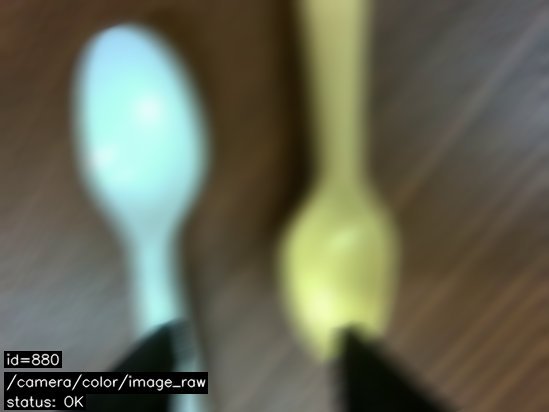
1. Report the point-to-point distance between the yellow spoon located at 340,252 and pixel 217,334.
5.1 centimeters.
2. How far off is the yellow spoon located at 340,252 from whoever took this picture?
10.8 centimeters.
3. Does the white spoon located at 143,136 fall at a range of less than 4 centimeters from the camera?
No.
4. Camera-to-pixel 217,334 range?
12.3 centimeters.
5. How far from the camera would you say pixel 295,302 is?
10.9 centimeters.
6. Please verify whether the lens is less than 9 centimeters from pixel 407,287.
No.
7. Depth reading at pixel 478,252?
12.1 centimeters.
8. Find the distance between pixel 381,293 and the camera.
11.2 centimeters.
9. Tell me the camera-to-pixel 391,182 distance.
11.4 centimeters.
